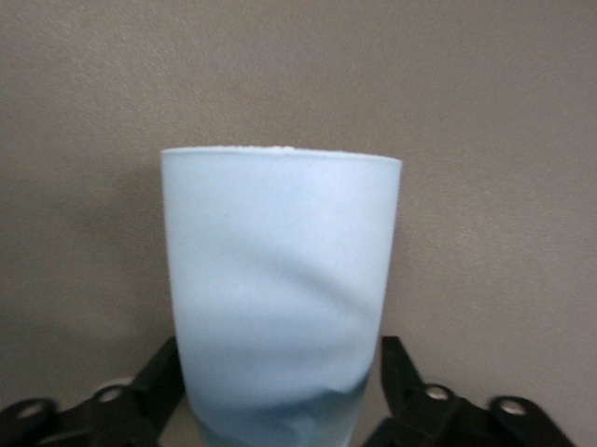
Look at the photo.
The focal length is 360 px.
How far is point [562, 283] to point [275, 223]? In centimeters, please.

17.9 centimeters

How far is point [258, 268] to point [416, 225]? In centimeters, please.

10.9 centimeters

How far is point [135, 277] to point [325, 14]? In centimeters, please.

15.1 centimeters

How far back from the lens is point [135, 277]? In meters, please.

0.159 meters

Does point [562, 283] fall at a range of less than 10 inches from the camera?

Yes

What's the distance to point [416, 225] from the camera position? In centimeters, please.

17.7 centimeters

